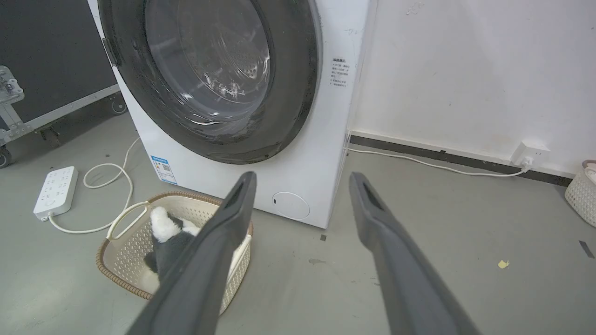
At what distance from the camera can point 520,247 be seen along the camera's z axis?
0.67 m

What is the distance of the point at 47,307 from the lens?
50.2 cm

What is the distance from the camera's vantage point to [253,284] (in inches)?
22.61

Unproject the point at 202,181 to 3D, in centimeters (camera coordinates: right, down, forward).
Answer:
(-30.0, 5.3, 72.7)

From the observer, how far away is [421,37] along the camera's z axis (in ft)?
2.52

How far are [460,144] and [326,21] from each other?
2.838 feet

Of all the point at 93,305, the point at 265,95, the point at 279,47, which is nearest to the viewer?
the point at 279,47

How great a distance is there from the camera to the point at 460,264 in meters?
0.63

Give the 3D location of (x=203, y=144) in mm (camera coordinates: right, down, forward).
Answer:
(-229, -50, 564)

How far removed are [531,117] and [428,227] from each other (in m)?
0.57

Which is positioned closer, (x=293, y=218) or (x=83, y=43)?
(x=293, y=218)

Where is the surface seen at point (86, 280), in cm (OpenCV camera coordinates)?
(-53.8, 29.7, 55.9)

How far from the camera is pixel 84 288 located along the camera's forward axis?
54.4cm

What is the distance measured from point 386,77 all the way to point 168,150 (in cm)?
80.8

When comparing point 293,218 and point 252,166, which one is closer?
point 252,166

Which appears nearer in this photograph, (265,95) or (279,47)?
(279,47)

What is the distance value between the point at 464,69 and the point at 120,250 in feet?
3.78

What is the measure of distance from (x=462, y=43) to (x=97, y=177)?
139.6 cm

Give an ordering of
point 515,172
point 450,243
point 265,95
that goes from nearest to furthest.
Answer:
point 265,95 → point 450,243 → point 515,172

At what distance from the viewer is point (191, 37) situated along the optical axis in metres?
0.50

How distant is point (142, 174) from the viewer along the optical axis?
34.76 inches

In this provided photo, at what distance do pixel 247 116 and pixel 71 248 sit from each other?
643 millimetres

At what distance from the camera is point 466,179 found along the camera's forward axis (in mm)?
910
